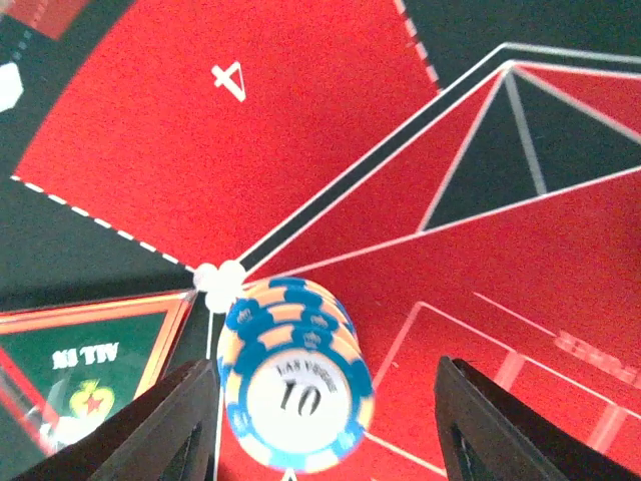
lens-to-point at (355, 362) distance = 10.5 cm
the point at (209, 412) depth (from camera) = 9.2 cm
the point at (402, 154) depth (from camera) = 11.9 cm
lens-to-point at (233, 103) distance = 11.8 cm
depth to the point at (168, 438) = 6.9 cm
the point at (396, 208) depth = 12.0 cm
